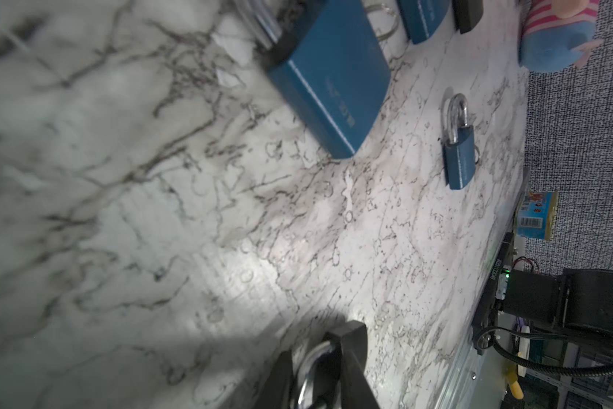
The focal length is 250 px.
remaining end effector advance to the small blue padlock near 460,150 (m): 0.121
the mid-sized blue padlock near 326,66 forward offset from fingertips along the gripper's pointing direction (m): 0.028
the mid-sized blue padlock near 326,66 offset from gripper (L/R) (m; count right as positive): 0.004
lateral and vertical gripper move to the small blue padlock near 460,150 (m; use signs: + is right and up): [0.108, 0.053]
vertical aim offset for the mid-sized blue padlock near 326,66, gripper frame (m; count up as positive): 0.095
